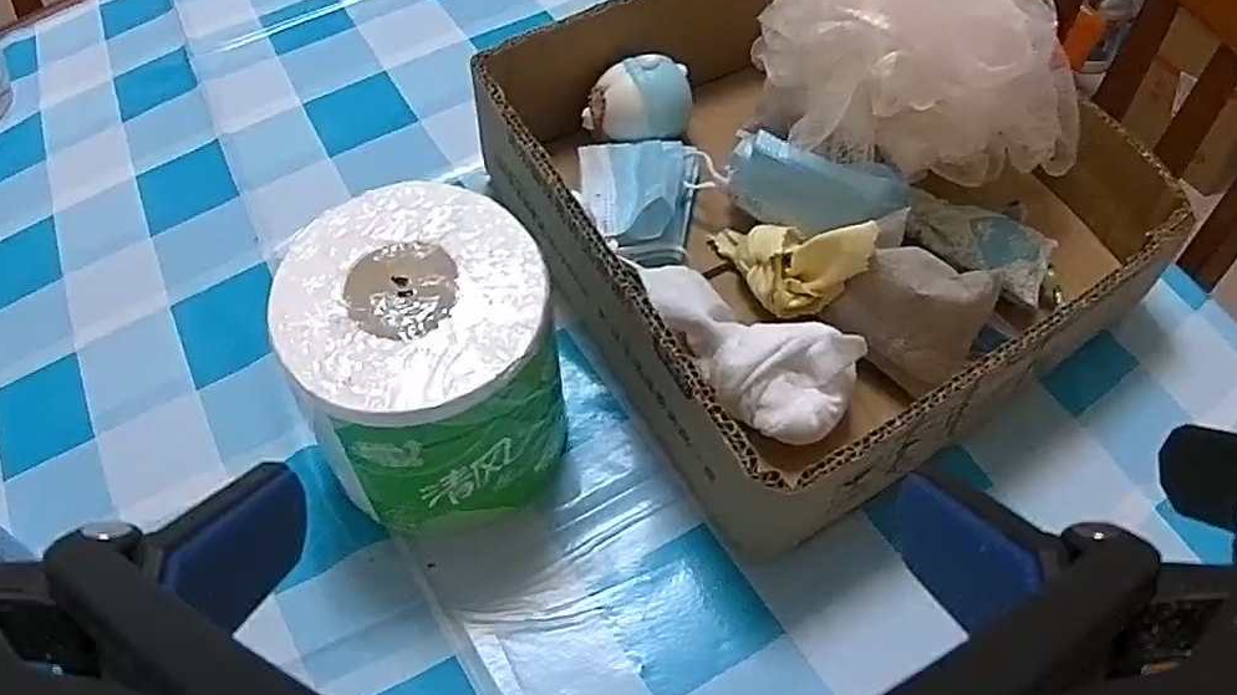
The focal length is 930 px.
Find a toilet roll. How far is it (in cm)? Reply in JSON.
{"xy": [410, 301], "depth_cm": 30.1}
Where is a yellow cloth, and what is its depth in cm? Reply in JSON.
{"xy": [797, 274], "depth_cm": 37.7}
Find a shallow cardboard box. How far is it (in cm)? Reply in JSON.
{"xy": [1114, 218], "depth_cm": 40.7}
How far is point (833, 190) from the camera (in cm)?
38.2
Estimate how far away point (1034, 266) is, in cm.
38.7
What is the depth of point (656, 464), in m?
0.37
